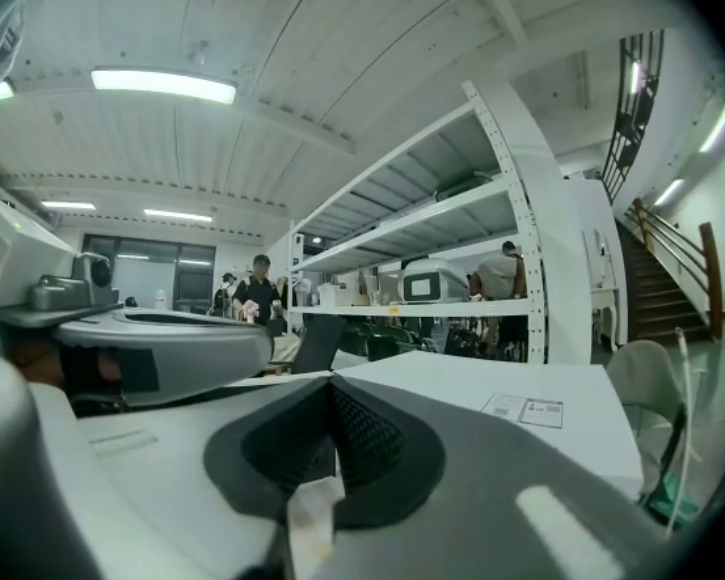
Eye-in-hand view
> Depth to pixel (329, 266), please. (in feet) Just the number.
6.0
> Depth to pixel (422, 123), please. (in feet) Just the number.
4.8
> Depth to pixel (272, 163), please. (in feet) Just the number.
6.9
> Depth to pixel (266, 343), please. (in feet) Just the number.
0.3
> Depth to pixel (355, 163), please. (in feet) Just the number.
6.8
